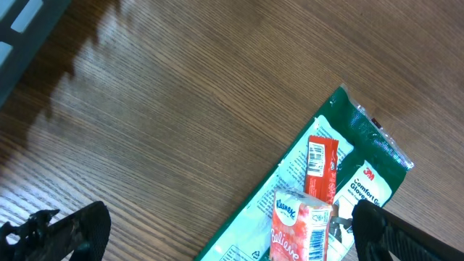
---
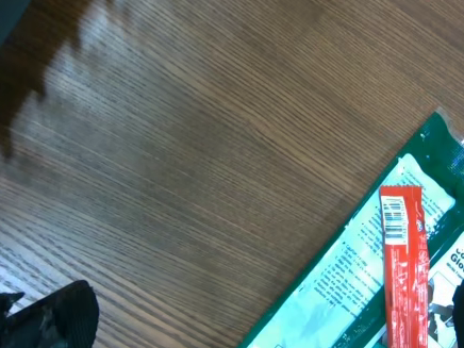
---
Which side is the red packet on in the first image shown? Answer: right
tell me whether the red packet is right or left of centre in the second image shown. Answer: right
